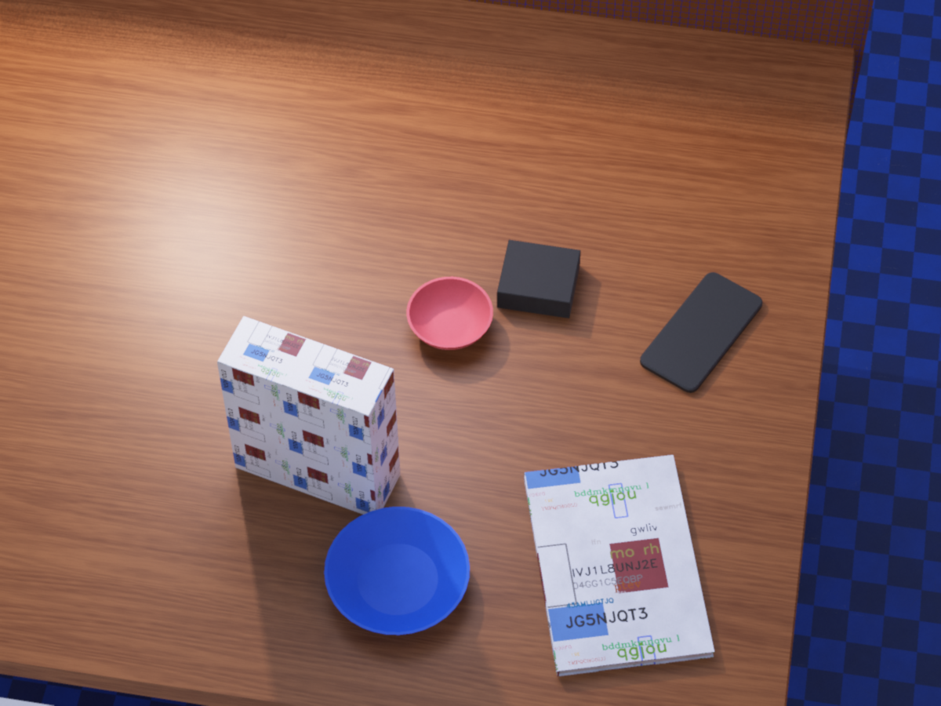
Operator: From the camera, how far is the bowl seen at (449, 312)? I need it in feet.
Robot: 8.5 ft
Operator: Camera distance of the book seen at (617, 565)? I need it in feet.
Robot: 7.9 ft
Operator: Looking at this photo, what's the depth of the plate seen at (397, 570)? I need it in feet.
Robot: 7.9 ft
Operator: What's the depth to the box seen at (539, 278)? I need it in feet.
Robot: 8.5 ft
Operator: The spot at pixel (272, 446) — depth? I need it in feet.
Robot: 7.9 ft
